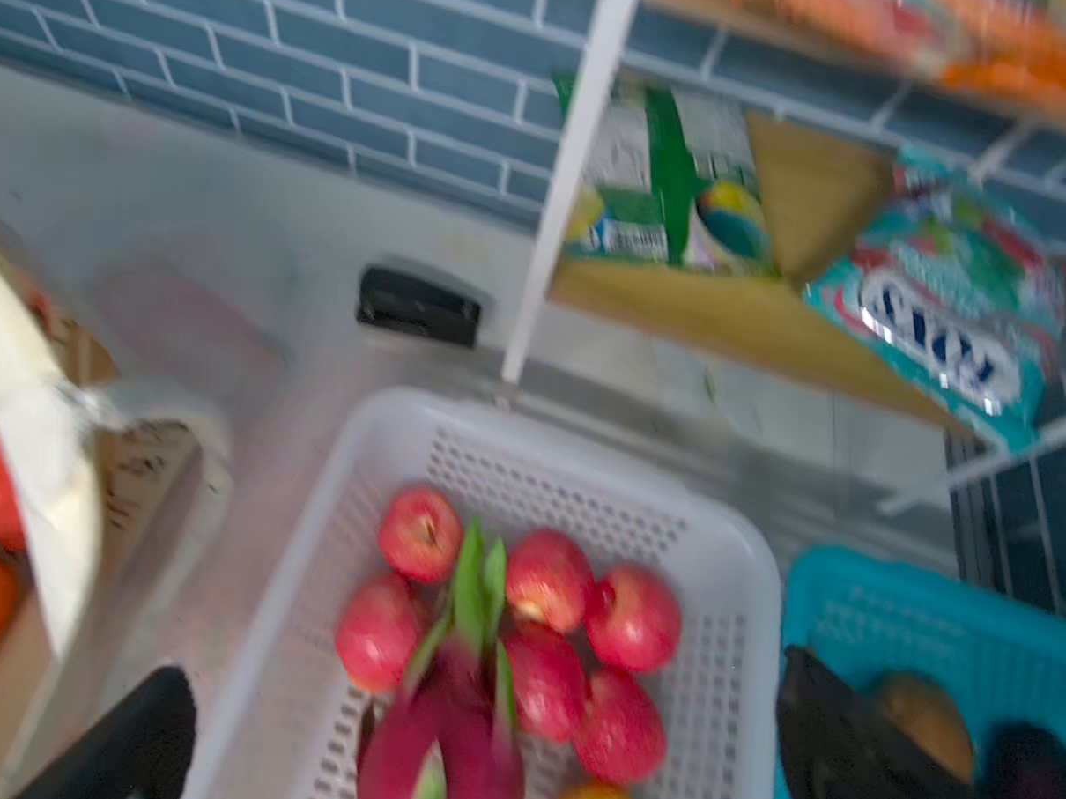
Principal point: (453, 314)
I need the 3D location of the red apple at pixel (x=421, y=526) in the camera's coordinate frame (x right, y up, z forward). What is it in mm?
(-33, -105, 379)
